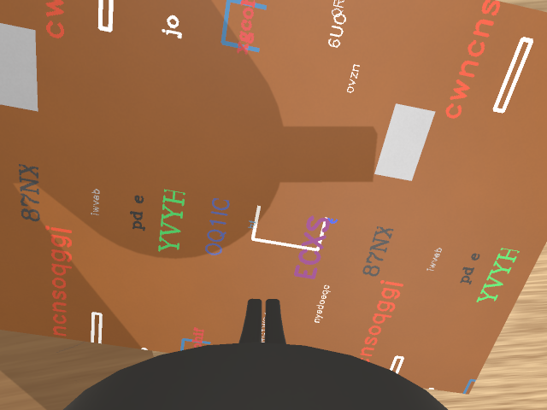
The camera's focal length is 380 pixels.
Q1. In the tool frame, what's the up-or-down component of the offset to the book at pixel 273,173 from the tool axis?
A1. In the tool frame, the up-or-down offset from the tool line to the book at pixel 273,173 is 0.034 m up.

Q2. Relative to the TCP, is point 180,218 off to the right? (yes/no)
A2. No

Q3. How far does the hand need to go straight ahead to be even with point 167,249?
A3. To be level with point 167,249, the gripper must still advance 0.032 m.

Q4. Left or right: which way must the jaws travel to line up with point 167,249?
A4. Relative to the gripper, point 167,249 is on the left.

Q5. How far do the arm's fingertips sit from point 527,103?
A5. From the end effector fingertips to point 527,103 it is 0.114 m.

